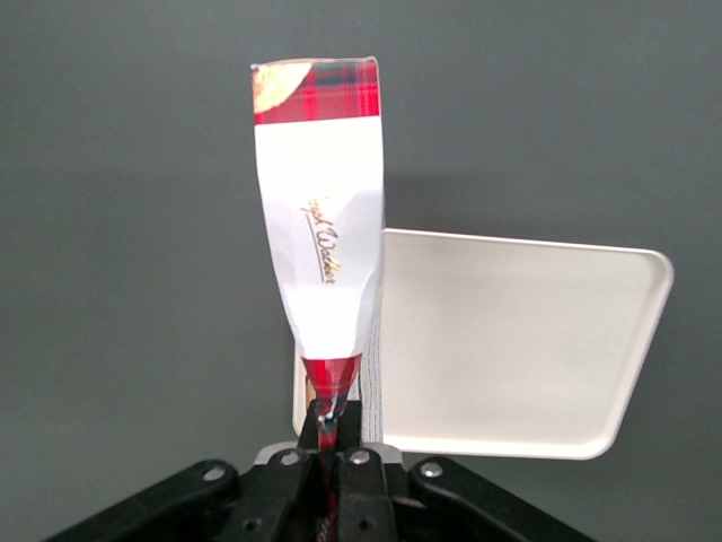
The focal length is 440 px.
> For this image, determine the depth of pixel column 346, row 369.
about 5.1 inches
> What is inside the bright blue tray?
The tray is actually off-white, and it looks empty.
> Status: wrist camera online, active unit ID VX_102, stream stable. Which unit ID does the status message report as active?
VX_102
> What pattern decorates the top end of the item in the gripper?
It has a red tartan pattern with dark lines.
> What is the Euclidean distance between the off-white tray seen at column 508, row 350 and pixel column 45, row 133?
about 17.5 inches
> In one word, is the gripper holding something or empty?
Holding
